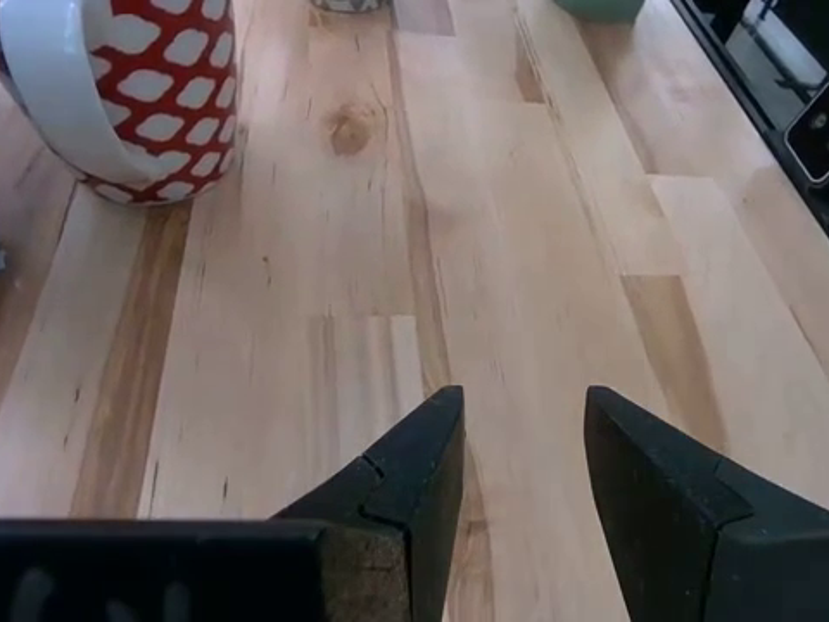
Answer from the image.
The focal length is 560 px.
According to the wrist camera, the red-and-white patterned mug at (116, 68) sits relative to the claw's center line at 6.9 cm up.
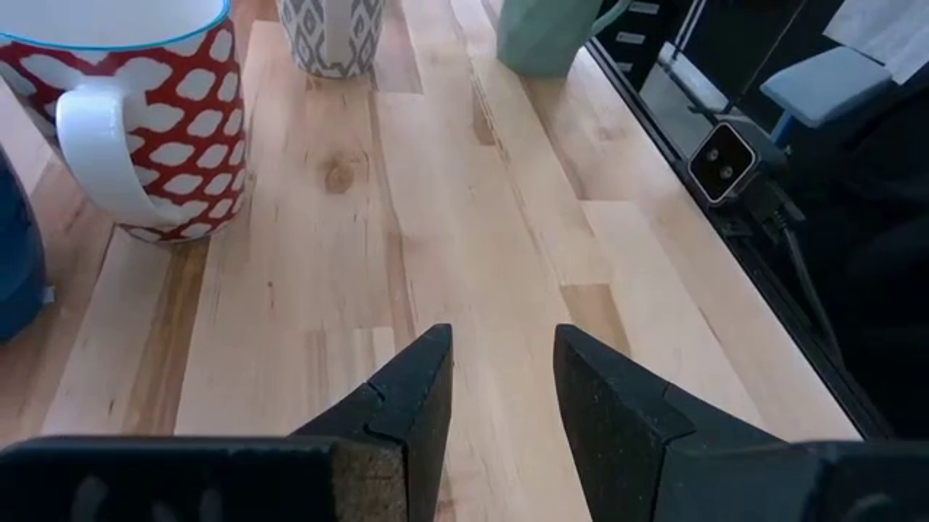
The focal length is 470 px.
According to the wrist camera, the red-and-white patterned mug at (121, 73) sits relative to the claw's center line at 6.3 cm up.
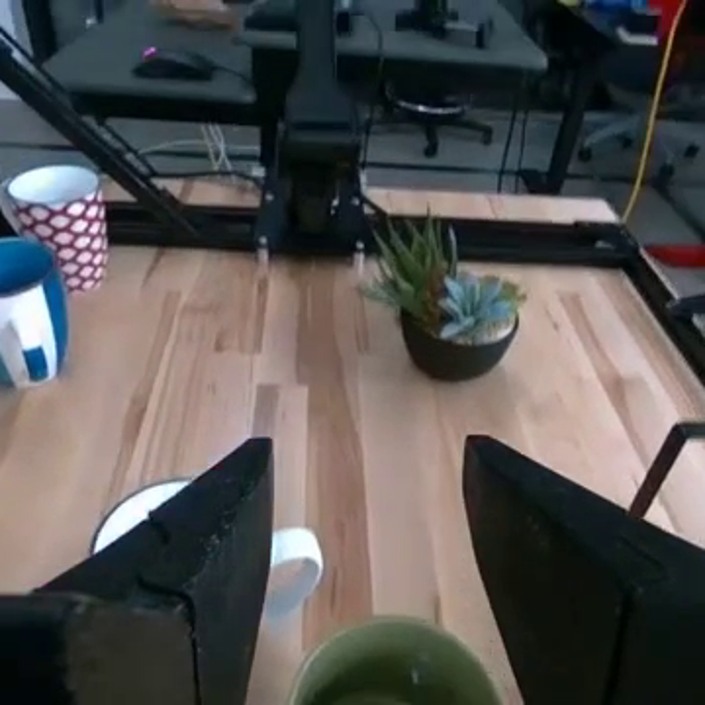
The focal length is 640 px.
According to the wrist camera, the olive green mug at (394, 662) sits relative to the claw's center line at 19.8 cm down.
